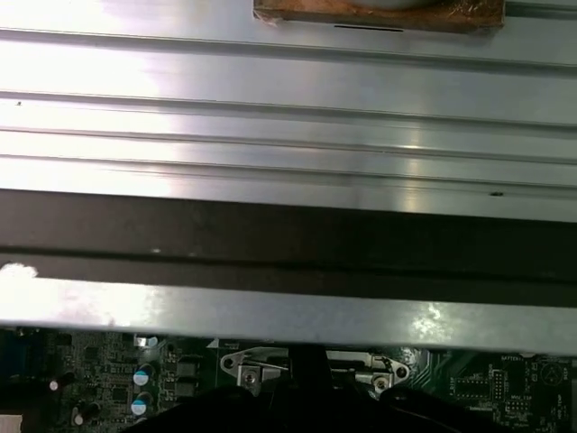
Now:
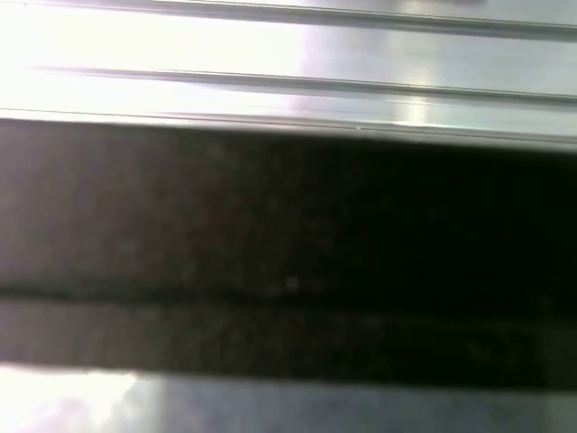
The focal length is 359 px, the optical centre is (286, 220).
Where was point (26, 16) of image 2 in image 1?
[101, 57]
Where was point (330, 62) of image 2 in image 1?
[360, 95]
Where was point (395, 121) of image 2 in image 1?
[415, 145]
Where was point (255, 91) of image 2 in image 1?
[296, 120]
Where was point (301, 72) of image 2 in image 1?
[335, 104]
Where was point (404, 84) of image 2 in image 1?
[422, 114]
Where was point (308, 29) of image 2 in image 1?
[341, 67]
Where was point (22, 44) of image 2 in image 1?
[97, 80]
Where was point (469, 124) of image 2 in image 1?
[478, 148]
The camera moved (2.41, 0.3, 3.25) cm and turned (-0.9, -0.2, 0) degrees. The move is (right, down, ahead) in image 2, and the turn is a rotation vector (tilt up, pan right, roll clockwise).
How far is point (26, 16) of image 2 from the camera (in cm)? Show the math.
In image 1: (101, 57)
Lens distortion: small
Corrected for the turn = (101, 57) rotated by (0.9, 0.2, 0) degrees = (101, 50)
Shift in x = 101 − 26 = 75 px
Pixels from centre = 101 − 286 = -185 px
Depth = (focal length × move right − pixels from centre × move ahead) / shift = (359 × 2.41 − (-185) × 3.25) / 75 = (865.19 − (-601.25)) / 75 = 1466.44 / 75 = 19.6 cm
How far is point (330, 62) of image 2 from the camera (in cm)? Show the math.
In image 1: (360, 95)
Lens distortion: small
Corrected for the turn = (360, 95) rotated by (0.9, 0.2, 0) degrees = (362, 89)
Shift in x = 362 − 330 = 32 px
Pixels from centre = 362 − 286 = 76 px
Depth = (focal length × move right − pixels from centre × move ahead) / shift = (359 × 2.41 − 76 × 3.25) / 32 = (865.19 − 247) / 32 = 618.19 / 32 = 19.3 cm
